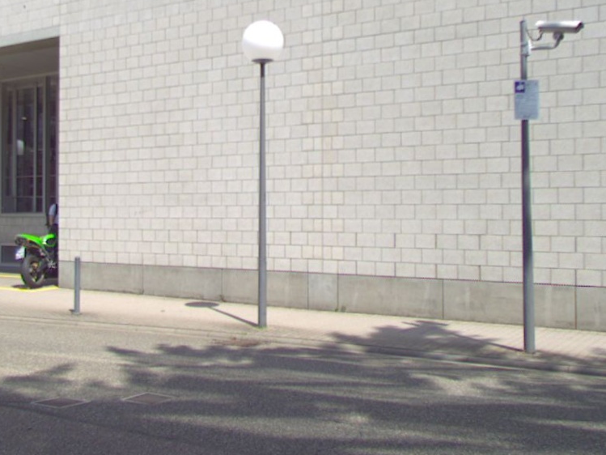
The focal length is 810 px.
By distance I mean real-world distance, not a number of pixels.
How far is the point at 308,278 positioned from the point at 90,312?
10.8ft

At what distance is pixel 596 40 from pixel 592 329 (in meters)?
3.44

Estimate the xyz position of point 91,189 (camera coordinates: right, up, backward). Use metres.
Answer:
(-3.88, 0.67, -14.48)

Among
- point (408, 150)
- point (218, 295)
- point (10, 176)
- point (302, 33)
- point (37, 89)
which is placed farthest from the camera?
point (37, 89)

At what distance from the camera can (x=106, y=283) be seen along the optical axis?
14350mm

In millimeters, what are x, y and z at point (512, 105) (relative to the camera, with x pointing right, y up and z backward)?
(2692, 1553, -10820)

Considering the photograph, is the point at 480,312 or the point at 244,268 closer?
the point at 480,312

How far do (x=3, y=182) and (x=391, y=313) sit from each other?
12.3 metres

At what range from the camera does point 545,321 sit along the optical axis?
10598 mm

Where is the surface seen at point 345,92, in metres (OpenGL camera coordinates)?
(0.60, 1.93, -11.95)

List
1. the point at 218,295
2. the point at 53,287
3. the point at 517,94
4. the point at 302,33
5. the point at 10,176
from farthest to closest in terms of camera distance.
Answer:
the point at 10,176 > the point at 53,287 > the point at 218,295 > the point at 302,33 > the point at 517,94

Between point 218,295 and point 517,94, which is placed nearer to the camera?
point 517,94

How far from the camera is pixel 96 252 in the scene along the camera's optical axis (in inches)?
570

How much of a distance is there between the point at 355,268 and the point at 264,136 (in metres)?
2.62

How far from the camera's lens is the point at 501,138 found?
10897mm

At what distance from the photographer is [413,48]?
37.6 ft

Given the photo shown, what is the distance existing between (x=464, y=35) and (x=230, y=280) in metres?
5.08

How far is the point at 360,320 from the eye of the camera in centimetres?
1060

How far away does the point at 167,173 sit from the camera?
44.6ft

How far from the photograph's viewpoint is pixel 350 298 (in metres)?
12.0

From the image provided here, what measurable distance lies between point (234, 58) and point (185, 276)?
3.60 m

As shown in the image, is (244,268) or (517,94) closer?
(517,94)

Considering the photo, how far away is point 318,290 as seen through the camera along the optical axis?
40.1 ft
